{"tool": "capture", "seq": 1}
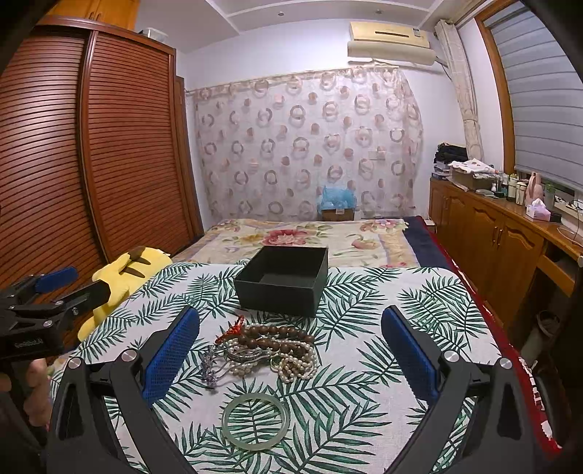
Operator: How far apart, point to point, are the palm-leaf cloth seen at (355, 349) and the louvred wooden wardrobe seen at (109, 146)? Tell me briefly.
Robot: That's roughly 119.2 centimeters.
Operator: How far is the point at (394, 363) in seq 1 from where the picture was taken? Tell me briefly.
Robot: It's roughly 22.9 centimeters from the lens.
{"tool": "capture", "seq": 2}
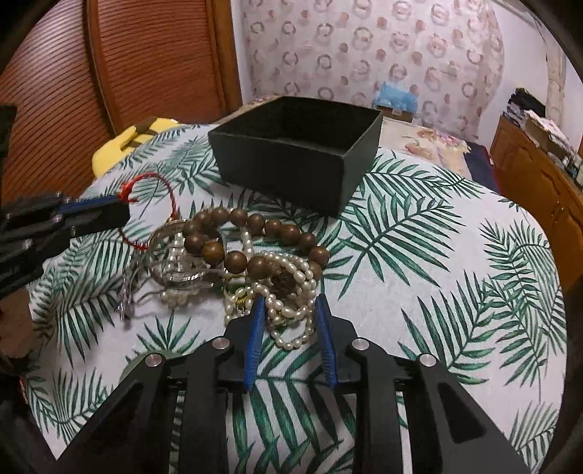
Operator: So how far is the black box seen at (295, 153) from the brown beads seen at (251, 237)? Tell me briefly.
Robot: Straight line: 6.8 centimeters.
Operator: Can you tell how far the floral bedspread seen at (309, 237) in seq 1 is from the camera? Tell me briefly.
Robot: It's about 134.2 centimeters away.
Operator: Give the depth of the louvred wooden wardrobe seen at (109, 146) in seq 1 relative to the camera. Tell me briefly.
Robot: I'd estimate 71.2 centimeters.
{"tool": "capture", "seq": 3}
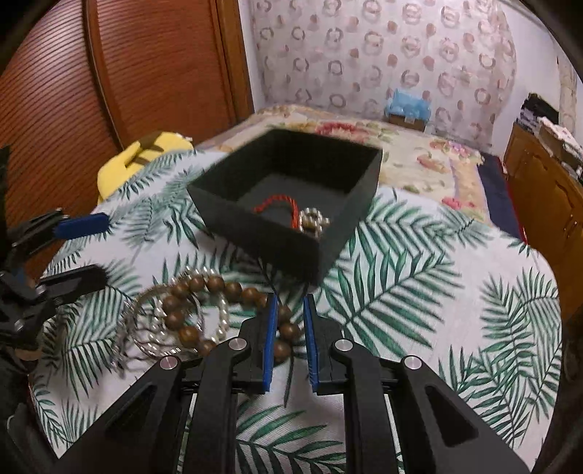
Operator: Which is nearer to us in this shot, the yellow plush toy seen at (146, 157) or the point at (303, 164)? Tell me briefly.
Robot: The point at (303, 164) is closest.
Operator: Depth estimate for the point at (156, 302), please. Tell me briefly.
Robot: The depth is 16.6 centimeters.
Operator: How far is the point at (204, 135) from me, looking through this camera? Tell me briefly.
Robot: I'd say 105.3 centimeters.
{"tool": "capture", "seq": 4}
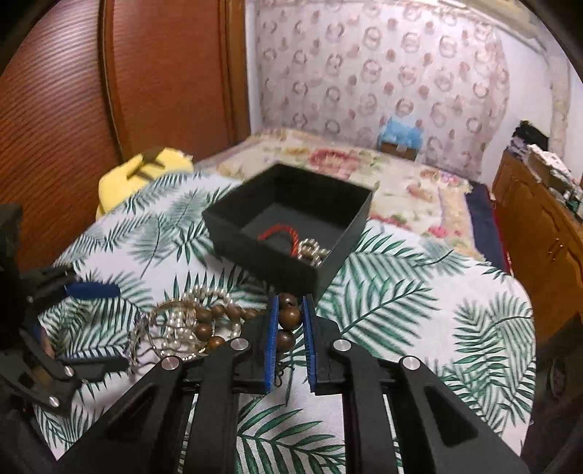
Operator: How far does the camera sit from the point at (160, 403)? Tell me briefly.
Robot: I'd estimate 4.7 centimeters.
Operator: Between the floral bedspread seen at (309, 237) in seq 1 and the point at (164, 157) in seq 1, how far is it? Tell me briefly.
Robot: approx 103.3 centimeters
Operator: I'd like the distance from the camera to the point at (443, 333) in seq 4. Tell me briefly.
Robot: 16.3 centimeters.
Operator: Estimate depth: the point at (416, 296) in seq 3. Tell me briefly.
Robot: It's about 15.0 centimeters away.
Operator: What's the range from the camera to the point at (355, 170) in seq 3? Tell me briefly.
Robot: The depth is 20.7 centimeters.
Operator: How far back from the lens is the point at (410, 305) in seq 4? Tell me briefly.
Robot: Its depth is about 18.7 centimeters.
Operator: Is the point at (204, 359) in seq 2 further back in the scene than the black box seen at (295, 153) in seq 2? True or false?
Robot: false
